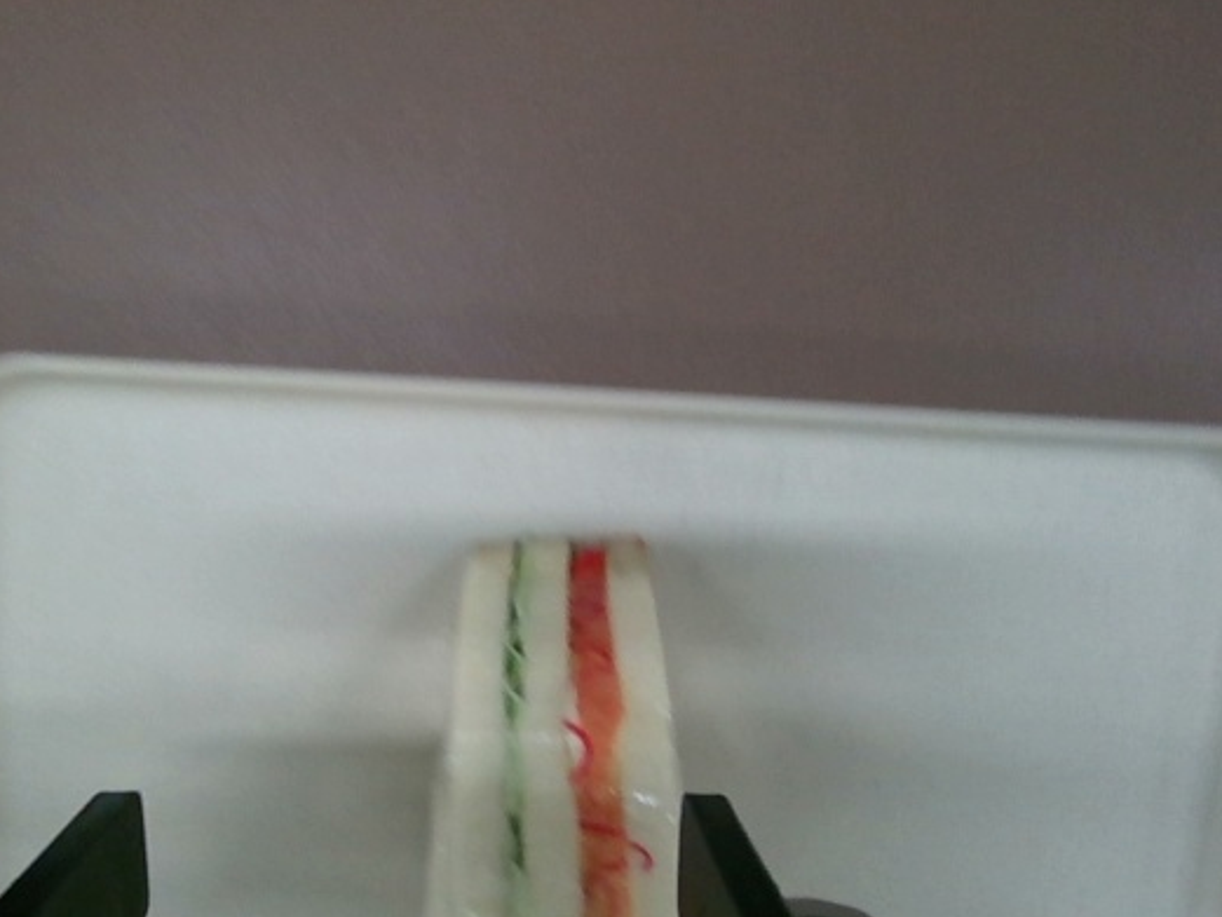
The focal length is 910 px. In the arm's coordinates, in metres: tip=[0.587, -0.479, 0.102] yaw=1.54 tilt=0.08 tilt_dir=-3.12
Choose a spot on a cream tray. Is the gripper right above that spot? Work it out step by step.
Cream tray: at (153, 599)
Where the gripper would land: (427, 762)
Gap right in the picture ≈ -0.080 m
Gap up in the picture ≈ 0.023 m
Picture right, in the arm's axes = (cos(yaw), sin(yaw)) = (cos(1.54), sin(1.54)) = (0.031, 1.000)
Picture up, in the arm's axes = (-sin(yaw), cos(yaw)) = (-1.000, 0.031)
Move = gap right × picture right + gap up × picture up = -0.080 × (0.031, 1.000) + 0.023 × (-1.000, 0.031) = (-0.025, -0.079) m
New position = tip + move = (0.587, -0.479) + (-0.025, -0.079) = (0.562, -0.558) m
Length of the move = √((-0.025)² + (-0.079)²) = 0.083 m
Lined up (within 0.02 m)? 0.083 ≥ 0.02, so no
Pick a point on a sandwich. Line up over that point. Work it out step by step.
Sandwich: at (557, 812)
Where the gripper would land: (427, 762)
Gap right in the picture ≈ 0.025 m
Gap up in the picture ≈ -0.004 m
Picture right, in the arm's axes = (cos(yaw), sin(yaw)) = (cos(1.54), sin(1.54)) = (0.031, 1.000)
Picture up, in the arm's axes = (-sin(yaw), cos(yaw)) = (-1.000, 0.031)
Move = gap right × picture right + gap up × picture up = 0.025 × (0.031, 1.000) + (-0.004) × (-1.000, 0.031) = (0.005, 0.025) m
New position = tip + move = (0.587, -0.479) + (0.005, 0.025) = (0.592, -0.454) m
Length of the move = √(0.005² + 0.025²) = 0.025 m
Already lined up (within 0.02 m)? 0.025 ≥ 0.02, so no
